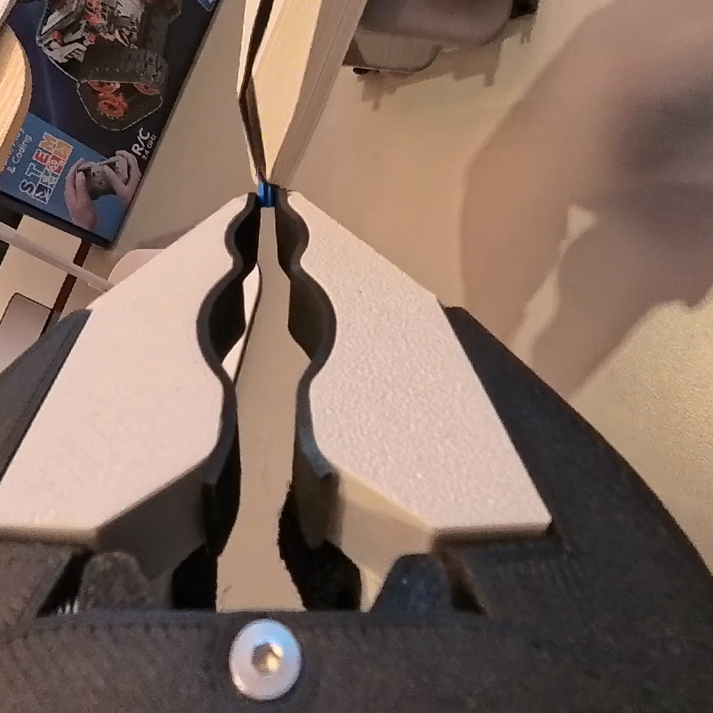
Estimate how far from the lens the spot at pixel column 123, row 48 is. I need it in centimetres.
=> The range from the camera to the spot at pixel column 123, row 48 is 39.3 centimetres.
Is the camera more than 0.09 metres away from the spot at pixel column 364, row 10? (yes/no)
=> Yes
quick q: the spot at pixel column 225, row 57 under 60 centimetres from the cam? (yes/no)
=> Yes
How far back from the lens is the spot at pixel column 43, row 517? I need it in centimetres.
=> Along the camera's viewing axis, the spot at pixel column 43, row 517 is 6.4 centimetres out.
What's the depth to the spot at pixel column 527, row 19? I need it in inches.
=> Measured from the camera, the spot at pixel column 527, row 19 is 10.9 inches away.
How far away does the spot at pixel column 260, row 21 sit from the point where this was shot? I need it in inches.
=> The spot at pixel column 260, row 21 sits 5.2 inches from the camera.
